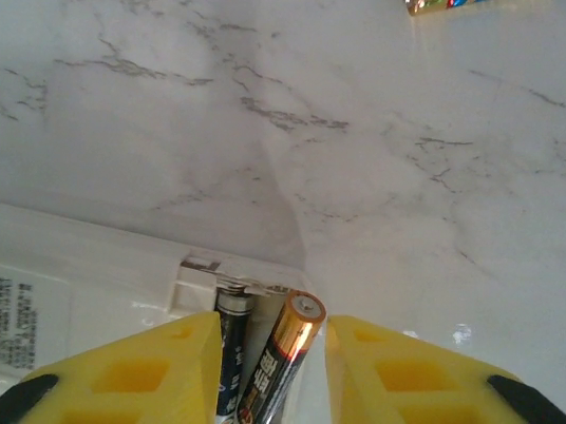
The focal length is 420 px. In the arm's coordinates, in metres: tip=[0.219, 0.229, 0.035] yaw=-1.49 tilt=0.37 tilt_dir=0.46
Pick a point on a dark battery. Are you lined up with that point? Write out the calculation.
Dark battery: pixel (300, 319)
Going straight down, the gripper lands at: (278, 320)
Offset right in the picture ≈ 0.006 m
Offset up in the picture ≈ 0.002 m
Picture right, in the arm's axes = (cos(yaw), sin(yaw)) = (cos(-1.49), sin(-1.49)) = (0.081, -0.997)
Picture up, in the arm's axes = (-sin(yaw), cos(yaw)) = (0.997, 0.081)
Move = offset right * picture right + offset up * picture up = 0.006 * (0.081, -0.997) + 0.002 * (0.997, 0.081) = (0.002, -0.006) m
New position = tip + move = (0.219, 0.229) + (0.002, -0.006) = (0.221, 0.223) m
Length of the move = sqrt(0.002^2 + (-0.006)^2) = 0.006 m
Lined up (within 0.02 m)? 0.006 < 0.02, so yes
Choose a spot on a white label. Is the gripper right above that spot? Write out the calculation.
White label: pixel (2, 315)
Going straight down, the gripper lands at: (278, 320)
Offset right in the picture ≈ -0.076 m
Offset up in the picture ≈ -0.005 m
Picture right, in the arm's axes = (cos(yaw), sin(yaw)) = (cos(-1.49), sin(-1.49)) = (0.081, -0.997)
Picture up, in the arm's axes = (-sin(yaw), cos(yaw)) = (0.997, 0.081)
Move = offset right * picture right + offset up * picture up = -0.076 * (0.081, -0.997) + (-0.005) * (0.997, 0.081) = (-0.011, 0.075) m
New position = tip + move = (0.219, 0.229) + (-0.011, 0.075) = (0.208, 0.304) m
Length of the move = sqrt((-0.011)^2 + 0.075^2) = 0.076 m
Lined up (within 0.02 m)? 0.076 >= 0.02, so no
